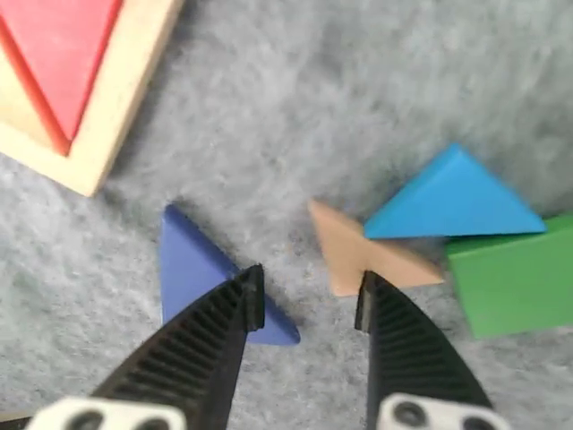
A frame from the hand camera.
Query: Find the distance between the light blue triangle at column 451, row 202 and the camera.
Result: 10.4 cm or so.
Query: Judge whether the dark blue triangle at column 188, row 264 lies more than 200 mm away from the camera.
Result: no
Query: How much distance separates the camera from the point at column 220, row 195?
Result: Around 12.0 cm.
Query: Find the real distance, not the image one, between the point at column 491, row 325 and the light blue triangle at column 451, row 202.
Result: roughly 4.8 cm
